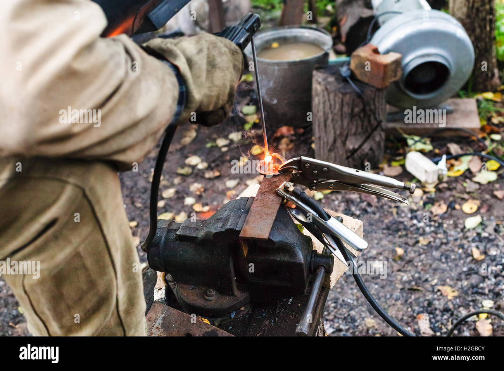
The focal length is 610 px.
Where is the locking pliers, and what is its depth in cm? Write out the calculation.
Position in the image: (341, 178)
Edges: (280, 166), (413, 192)
Span in the image = sqrt((413 - 280)^2 + (192 - 166)^2) = 136 px
Actual span: about 23.0 cm
Distance = focal length * actual span / span in the image = 610 * 23.0 / 136 = 103.2 cm
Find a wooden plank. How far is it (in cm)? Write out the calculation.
Position in the image: (453, 120)
Edges: (385, 128), (478, 115)
Span in the image = sqrt((478 - 385)^2 + (128 - 115)^2) = 94 px
Actual span: about 33.1 cm
Distance = focal length * actual span / span in the image = 610 * 33.1 / 94 = 214.8 cm
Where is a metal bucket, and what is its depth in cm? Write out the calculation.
Position in the image: (289, 75)
Edges: (280, 126), (296, 26)
Span in the image = sqrt((296 - 280)^2 + (126 - 26)^2) = 101 px
Actual span: about 37.1 cm
Distance = focal length * actual span / span in the image = 610 * 37.1 / 101 = 224.1 cm
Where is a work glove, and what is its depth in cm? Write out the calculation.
Position in the image: (203, 74)
Edges: (183, 38), (226, 117)
Span in the image = sqrt((226 - 183)^2 + (117 - 38)^2) = 90 px
Actual span: about 13.0 cm
Distance = focal length * actual span / span in the image = 610 * 13.0 / 90 = 88.1 cm
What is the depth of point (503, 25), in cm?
260.2
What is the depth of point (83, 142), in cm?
72.6
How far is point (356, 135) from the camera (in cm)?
194.8
